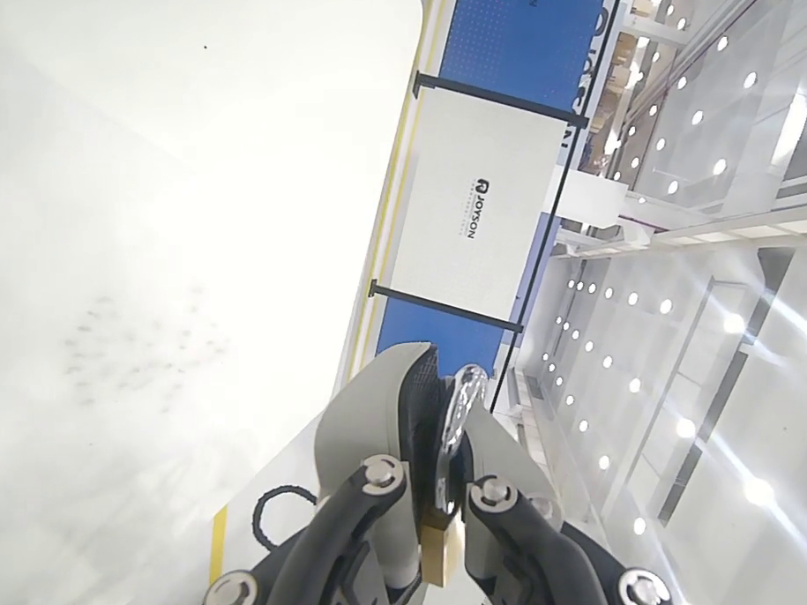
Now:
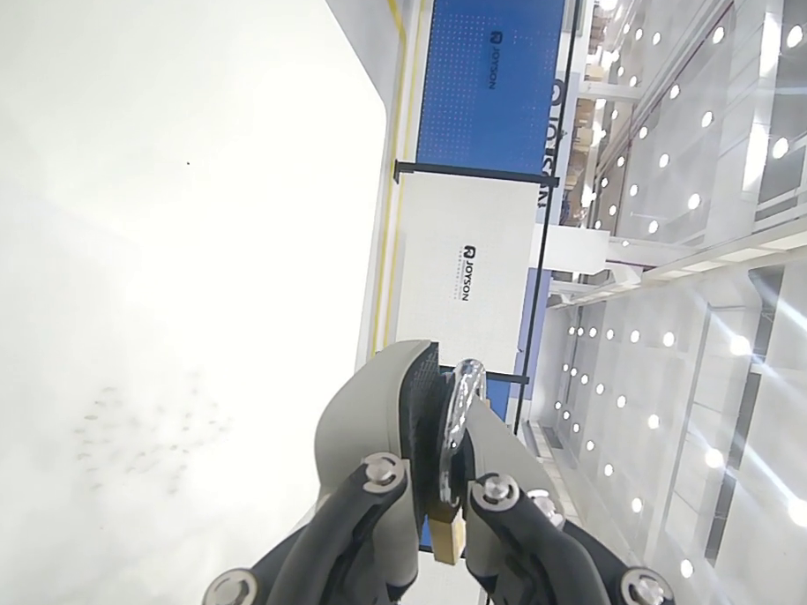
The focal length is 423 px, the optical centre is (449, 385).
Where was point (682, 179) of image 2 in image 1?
[712, 140]
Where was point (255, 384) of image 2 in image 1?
[256, 305]
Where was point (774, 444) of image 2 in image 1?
[745, 424]
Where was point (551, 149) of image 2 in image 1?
[585, 85]
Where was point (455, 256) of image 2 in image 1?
[467, 188]
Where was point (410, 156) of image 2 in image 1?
[433, 69]
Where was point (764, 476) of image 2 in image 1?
[724, 455]
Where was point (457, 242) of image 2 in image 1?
[470, 173]
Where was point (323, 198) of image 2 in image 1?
[345, 106]
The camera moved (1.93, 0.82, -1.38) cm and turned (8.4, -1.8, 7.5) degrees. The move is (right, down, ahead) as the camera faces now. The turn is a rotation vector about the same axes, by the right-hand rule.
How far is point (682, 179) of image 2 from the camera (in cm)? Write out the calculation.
Match in image 1: (712, 140)
Lens distortion: too large to triangulate
Depth ≈ 706.2 cm
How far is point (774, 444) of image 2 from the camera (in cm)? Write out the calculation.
Match in image 1: (745, 424)
Lens distortion: too large to triangulate
Depth ≈ 609.6 cm
